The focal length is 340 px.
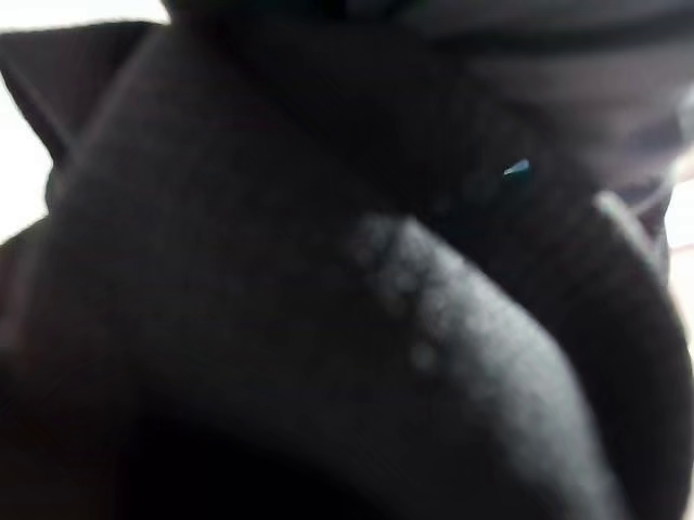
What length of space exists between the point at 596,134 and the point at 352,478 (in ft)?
0.25

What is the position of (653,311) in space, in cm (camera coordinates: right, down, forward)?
(5.4, 0.6, 6.1)

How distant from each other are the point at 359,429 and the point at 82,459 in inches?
1.60

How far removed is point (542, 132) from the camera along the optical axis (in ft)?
0.22

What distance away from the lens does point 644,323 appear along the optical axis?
0.202 feet

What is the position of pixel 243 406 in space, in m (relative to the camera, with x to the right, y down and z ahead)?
(-0.017, 0.019, 0.051)

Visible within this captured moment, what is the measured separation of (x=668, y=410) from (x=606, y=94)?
0.197 ft

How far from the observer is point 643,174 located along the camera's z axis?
0.256 ft

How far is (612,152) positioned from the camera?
2.77 inches

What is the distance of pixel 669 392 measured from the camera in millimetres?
63

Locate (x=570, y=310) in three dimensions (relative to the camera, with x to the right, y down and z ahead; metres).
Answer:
(0.039, 0.006, 0.061)

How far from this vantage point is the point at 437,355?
0.173ft

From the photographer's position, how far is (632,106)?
0.218 ft

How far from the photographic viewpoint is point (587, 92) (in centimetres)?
6.2

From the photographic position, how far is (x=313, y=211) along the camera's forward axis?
0.06 m

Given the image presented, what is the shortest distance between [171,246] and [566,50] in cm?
7.3

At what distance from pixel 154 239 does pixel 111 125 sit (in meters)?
0.02

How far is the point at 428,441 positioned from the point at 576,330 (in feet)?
0.12
